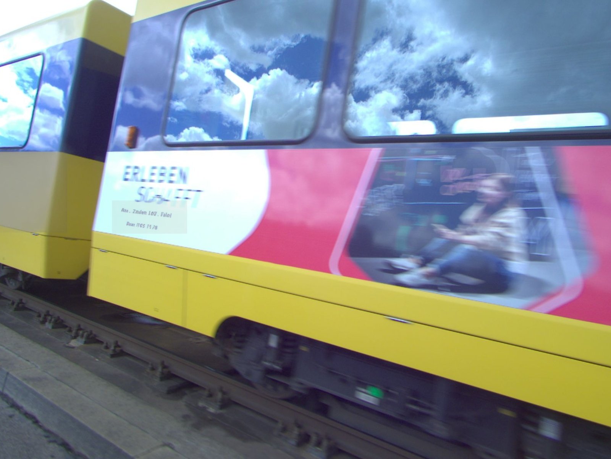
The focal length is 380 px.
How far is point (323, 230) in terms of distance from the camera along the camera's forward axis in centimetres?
222

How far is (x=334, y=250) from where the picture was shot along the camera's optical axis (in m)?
2.14

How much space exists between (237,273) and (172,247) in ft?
2.28

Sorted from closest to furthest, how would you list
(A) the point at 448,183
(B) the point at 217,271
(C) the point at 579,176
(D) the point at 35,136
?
(C) the point at 579,176 < (A) the point at 448,183 < (B) the point at 217,271 < (D) the point at 35,136

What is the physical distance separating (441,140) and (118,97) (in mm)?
3000

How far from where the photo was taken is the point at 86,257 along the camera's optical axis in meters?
3.54

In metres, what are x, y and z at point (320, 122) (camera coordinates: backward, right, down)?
(-2.55, 0.11, -0.69)

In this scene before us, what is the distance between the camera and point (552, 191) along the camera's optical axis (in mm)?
1652

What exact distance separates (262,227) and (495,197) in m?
1.39

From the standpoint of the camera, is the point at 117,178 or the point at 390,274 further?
the point at 117,178

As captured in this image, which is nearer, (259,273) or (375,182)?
(375,182)

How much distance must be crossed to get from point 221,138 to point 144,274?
4.06 ft

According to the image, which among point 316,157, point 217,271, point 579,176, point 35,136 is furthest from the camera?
point 35,136

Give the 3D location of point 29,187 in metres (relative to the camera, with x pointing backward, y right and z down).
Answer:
(-4.32, -3.04, -0.44)

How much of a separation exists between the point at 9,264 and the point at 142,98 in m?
2.69

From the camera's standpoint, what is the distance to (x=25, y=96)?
4711mm

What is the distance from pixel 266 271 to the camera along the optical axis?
7.84 ft

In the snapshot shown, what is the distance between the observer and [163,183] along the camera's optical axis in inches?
120

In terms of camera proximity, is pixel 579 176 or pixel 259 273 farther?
pixel 259 273

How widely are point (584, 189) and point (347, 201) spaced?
3.65 feet

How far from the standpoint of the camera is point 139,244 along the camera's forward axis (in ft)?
10.2

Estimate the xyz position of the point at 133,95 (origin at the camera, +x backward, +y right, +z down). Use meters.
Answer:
(-3.42, -1.51, -1.13)

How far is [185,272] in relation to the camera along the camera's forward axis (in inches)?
110
